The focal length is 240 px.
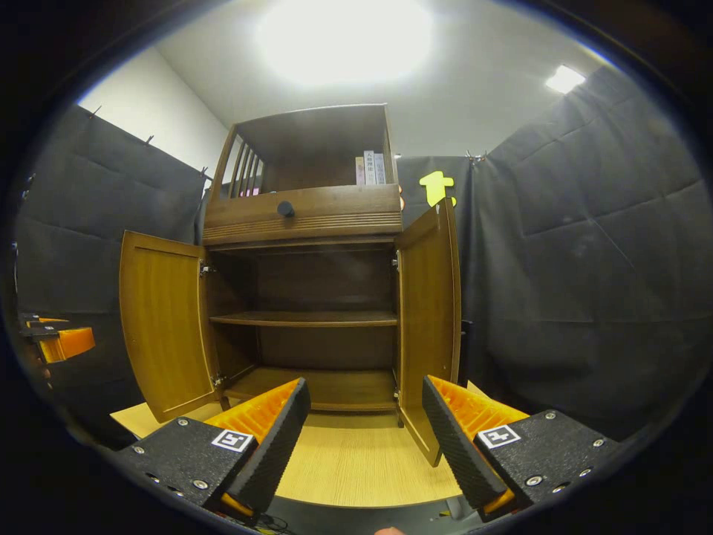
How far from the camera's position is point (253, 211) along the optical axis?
0.323 ft

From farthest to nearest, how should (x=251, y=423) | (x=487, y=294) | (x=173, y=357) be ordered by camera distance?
(x=487, y=294), (x=173, y=357), (x=251, y=423)

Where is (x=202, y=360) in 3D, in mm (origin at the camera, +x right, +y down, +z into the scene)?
(-75, 50, 89)

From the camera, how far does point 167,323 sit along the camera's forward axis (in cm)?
7.3

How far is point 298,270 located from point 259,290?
32 millimetres

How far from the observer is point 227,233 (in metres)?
0.097

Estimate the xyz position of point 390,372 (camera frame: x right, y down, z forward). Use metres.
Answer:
(0.022, 0.079, 0.143)

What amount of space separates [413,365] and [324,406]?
0.181 feet

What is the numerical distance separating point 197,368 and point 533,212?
0.768 feet

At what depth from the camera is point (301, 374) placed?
5.49 inches

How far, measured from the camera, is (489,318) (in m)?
0.177

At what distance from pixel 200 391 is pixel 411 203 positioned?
246mm

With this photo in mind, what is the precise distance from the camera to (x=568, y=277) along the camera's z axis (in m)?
0.107

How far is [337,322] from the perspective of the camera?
99mm

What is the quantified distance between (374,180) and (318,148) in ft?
0.163

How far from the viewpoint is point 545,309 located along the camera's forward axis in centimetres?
12.2

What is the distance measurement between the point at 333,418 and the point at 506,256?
0.181m

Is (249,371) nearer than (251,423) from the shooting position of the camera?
No

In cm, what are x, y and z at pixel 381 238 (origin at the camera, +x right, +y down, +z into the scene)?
(1.1, -1.4, 10.0)

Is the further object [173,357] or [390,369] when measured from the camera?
[390,369]

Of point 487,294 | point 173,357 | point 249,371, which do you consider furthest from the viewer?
point 487,294

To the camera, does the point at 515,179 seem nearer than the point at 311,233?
No

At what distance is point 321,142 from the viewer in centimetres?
14.2
